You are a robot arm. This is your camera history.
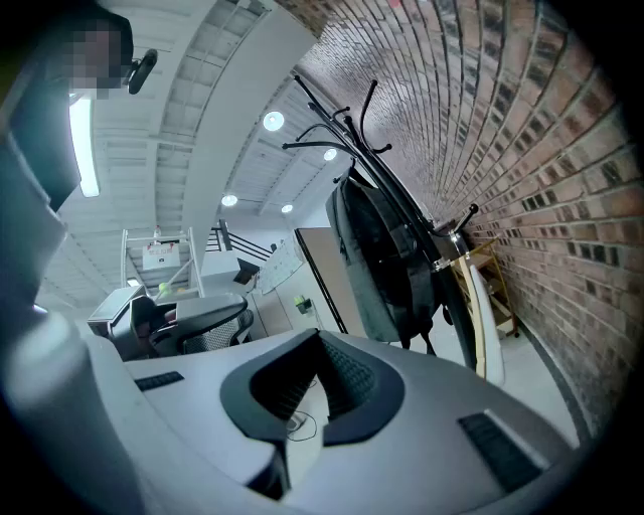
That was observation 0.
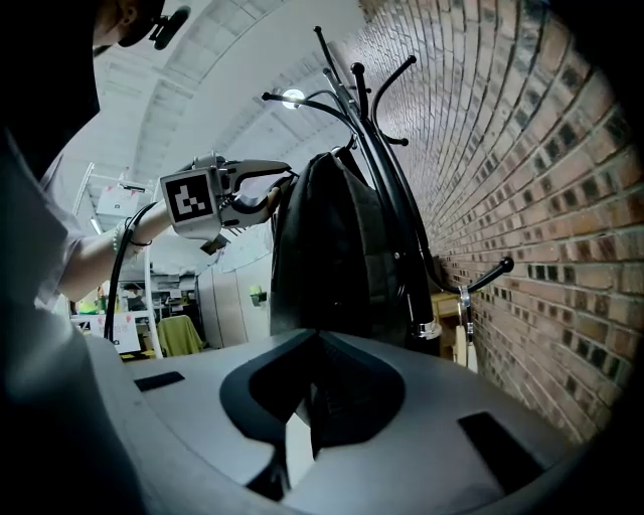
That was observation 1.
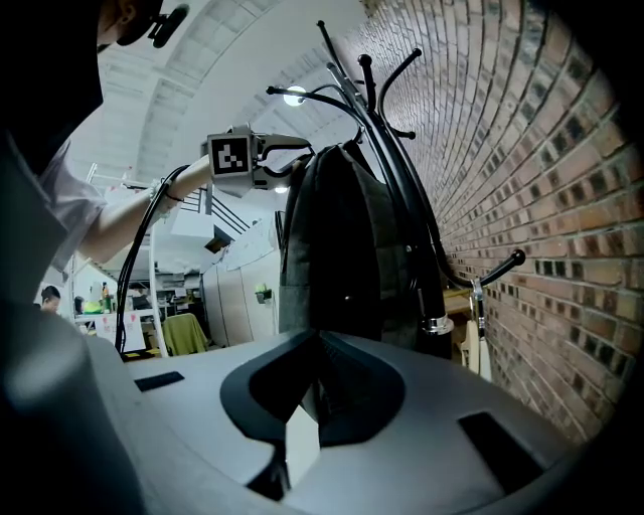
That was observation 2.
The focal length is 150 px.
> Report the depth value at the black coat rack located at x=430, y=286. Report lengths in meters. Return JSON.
{"estimate_m": 0.18}
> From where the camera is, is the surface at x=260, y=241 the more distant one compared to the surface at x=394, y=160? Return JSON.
{"estimate": true}
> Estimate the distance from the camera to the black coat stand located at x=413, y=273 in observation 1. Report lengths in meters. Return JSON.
{"estimate_m": 0.19}
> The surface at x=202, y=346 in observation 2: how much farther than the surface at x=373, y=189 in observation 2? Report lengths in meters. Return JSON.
{"estimate_m": 1.31}
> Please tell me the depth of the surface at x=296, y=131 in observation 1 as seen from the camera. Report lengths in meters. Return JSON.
{"estimate_m": 3.34}
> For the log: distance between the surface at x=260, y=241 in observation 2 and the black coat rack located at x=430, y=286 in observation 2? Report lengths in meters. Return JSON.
{"estimate_m": 1.41}
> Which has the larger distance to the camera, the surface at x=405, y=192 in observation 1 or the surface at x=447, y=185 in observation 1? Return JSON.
{"estimate": "surface at x=447, y=185 in observation 1"}
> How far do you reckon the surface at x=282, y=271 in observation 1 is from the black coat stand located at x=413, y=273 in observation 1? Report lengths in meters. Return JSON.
{"estimate_m": 0.17}
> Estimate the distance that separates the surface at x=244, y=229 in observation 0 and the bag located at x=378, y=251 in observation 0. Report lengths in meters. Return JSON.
{"estimate_m": 4.57}
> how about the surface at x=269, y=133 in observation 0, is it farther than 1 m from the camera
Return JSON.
{"estimate": true}
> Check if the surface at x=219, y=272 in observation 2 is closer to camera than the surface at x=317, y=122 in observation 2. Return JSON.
{"estimate": true}
